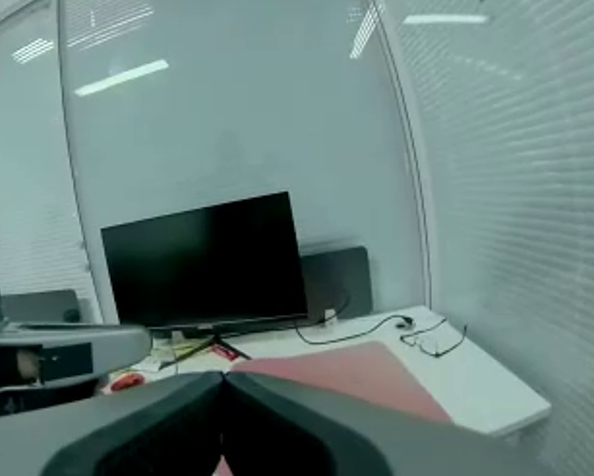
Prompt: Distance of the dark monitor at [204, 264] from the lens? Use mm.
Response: It's about 821mm away.

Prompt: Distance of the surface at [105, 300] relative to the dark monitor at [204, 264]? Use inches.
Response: roughly 21.1in

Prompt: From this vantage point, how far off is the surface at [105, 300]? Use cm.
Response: Roughly 97.9cm from the viewpoint.

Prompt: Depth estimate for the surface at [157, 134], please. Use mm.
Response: The depth is 927mm.

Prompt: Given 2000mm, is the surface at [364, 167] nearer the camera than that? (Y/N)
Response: Y.

